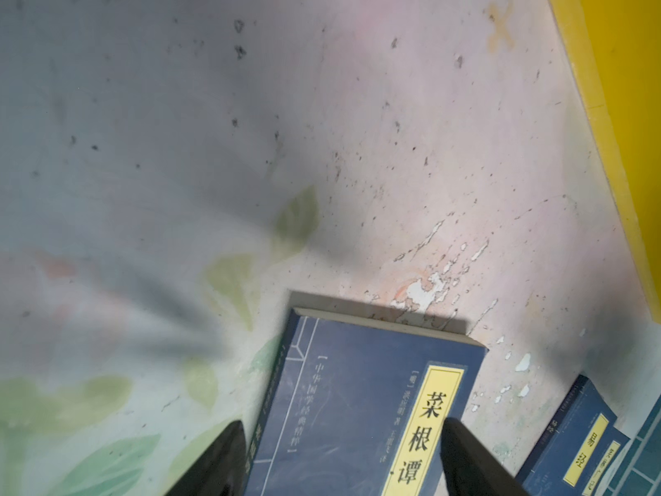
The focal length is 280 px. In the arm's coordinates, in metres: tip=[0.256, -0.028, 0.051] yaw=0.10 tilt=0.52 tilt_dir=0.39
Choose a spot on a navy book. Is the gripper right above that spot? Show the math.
Navy book: pixel (367, 385)
Spot straight below the gripper: (301, 371)
Error right in the picture: about 0.034 m
Error up in the picture: about -0.020 m
Picture right, in the arm's axes = (cos(yaw), sin(yaw)) = (cos(0.10), sin(0.10)) = (0.995, 0.100)
Picture up, in the arm's axes = (-sin(yaw), cos(yaw)) = (-0.100, 0.995)
Move = error right * picture right + error up * picture up = 0.034 * (0.995, 0.100) + (-0.020) * (-0.100, 0.995) = (0.036, -0.017) m
New position = tip + move = (0.256, -0.028) + (0.036, -0.017) = (0.292, -0.045) m
Length of the move = sqrt(0.036^2 + (-0.017)^2) = 0.040 m
Lined up (within 0.02 m)? 0.040 >= 0.02, so no
